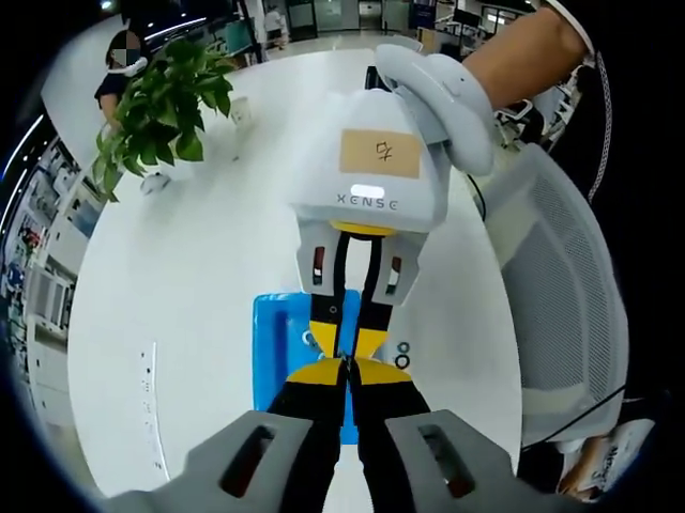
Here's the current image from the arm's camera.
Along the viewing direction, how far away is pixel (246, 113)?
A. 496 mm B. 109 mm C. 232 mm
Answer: A
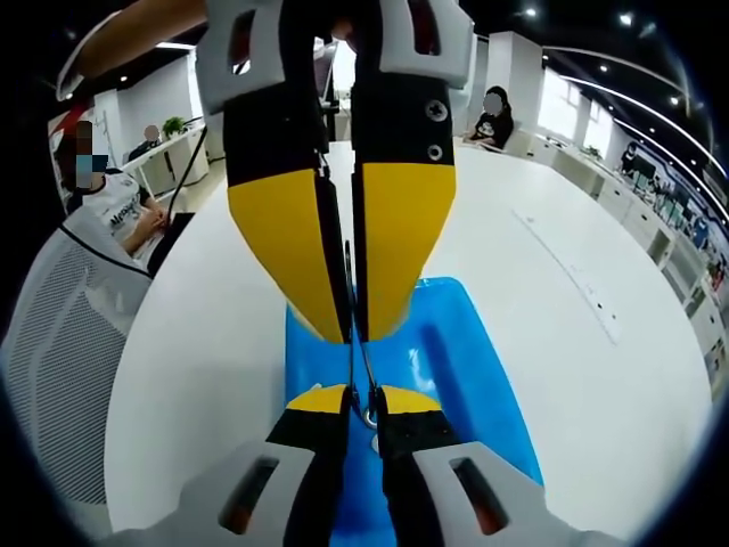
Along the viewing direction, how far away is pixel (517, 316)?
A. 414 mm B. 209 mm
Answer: B
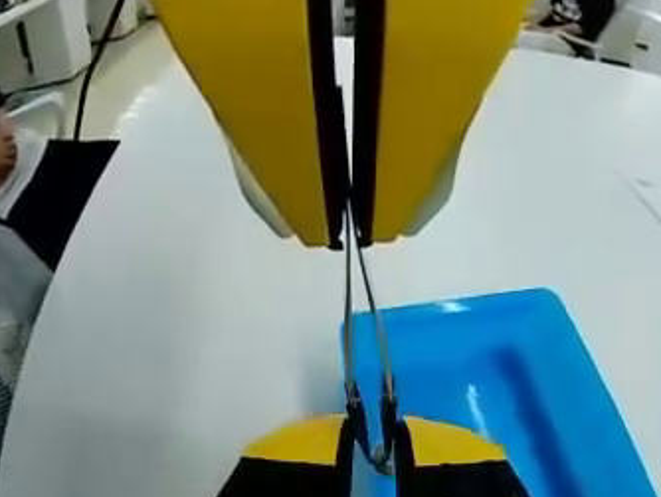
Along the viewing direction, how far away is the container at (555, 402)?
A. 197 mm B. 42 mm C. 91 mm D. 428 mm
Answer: A
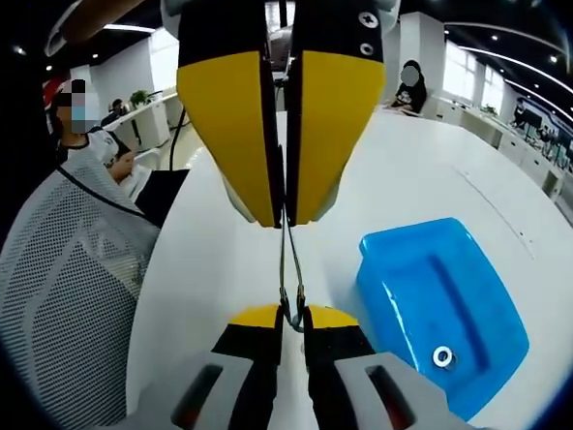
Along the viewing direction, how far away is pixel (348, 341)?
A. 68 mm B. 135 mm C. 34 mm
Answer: A
